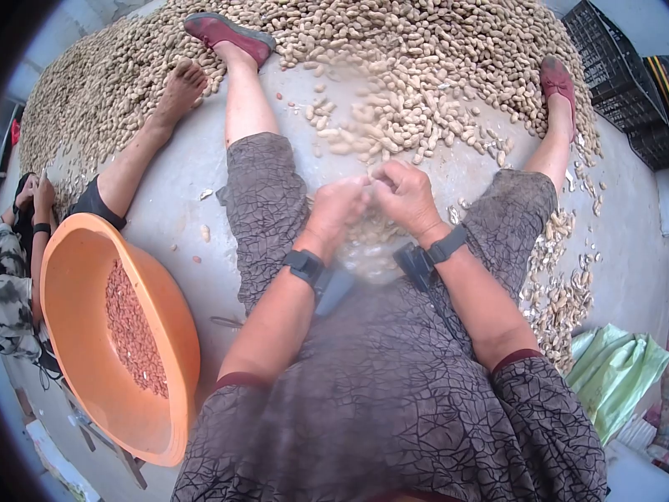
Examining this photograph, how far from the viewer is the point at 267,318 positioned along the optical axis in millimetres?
291

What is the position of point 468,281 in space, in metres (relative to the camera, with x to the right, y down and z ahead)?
(0.176, 0.041, 0.305)

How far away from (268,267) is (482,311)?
296 mm

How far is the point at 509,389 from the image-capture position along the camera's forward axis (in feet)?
0.632

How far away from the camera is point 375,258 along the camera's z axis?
462 millimetres

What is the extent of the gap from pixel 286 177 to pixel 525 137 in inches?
22.02

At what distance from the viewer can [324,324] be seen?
33.9cm

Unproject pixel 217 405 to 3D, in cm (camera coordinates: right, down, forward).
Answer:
(-12.2, 15.2, 20.5)

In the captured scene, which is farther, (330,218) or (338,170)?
(338,170)

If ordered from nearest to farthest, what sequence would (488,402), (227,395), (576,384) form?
(488,402)
(227,395)
(576,384)

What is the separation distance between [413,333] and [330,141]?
1.230 feet

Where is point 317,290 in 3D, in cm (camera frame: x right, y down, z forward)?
(-2.3, 5.3, 34.0)

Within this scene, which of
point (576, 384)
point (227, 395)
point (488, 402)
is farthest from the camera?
point (576, 384)

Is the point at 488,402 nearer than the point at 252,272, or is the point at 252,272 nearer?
the point at 488,402

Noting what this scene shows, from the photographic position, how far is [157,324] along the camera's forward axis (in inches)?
11.12

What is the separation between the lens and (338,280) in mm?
346

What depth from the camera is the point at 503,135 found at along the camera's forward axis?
45.2 centimetres

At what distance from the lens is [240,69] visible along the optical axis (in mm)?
411

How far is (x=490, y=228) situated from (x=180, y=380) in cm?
51.9

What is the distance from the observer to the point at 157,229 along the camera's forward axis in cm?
49.1

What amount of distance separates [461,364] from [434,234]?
0.172 m

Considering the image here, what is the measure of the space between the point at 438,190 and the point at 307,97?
0.337 metres
